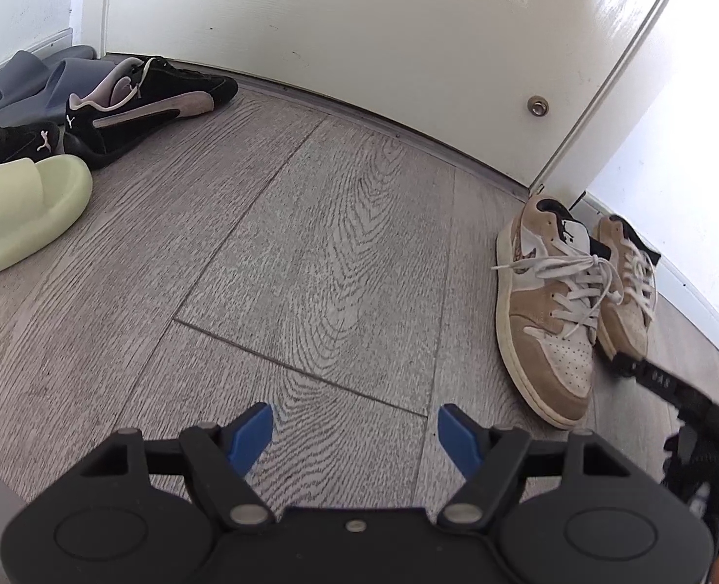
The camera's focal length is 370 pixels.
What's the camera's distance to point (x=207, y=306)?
24.5 cm

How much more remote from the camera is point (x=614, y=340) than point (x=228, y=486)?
26.5 cm

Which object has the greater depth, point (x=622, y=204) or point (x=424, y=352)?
Point (x=622, y=204)

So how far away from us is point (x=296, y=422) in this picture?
21.7 cm

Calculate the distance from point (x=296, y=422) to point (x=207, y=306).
10.4 cm

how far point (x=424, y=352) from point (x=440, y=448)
7.8 cm

